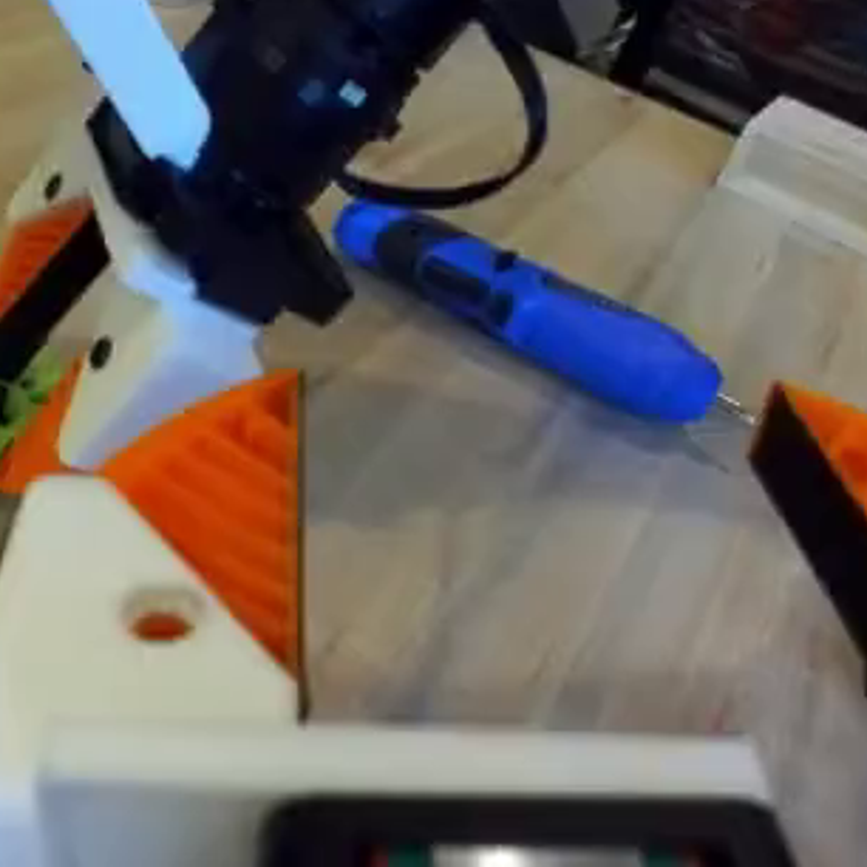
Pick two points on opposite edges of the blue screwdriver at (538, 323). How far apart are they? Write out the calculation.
Actual span ≈ 4.3 cm
Edge pixels: (522, 356), (561, 277)
Span in pixels = sqrt((561 - 522)^2 + (356 - 277)^2) = 88 px
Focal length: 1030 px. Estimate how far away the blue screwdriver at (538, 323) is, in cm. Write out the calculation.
Distance = focal length * actual span / span in pixels = 1030 * 4.3 / 88 = 50.3 cm
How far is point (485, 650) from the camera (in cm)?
36.4
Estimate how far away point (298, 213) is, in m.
0.305
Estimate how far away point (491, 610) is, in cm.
37.9
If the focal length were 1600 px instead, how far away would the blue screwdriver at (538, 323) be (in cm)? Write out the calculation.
Distance = focal length * actual span / span in pixels = 1600 * 4.3 / 88 = 78.2 cm
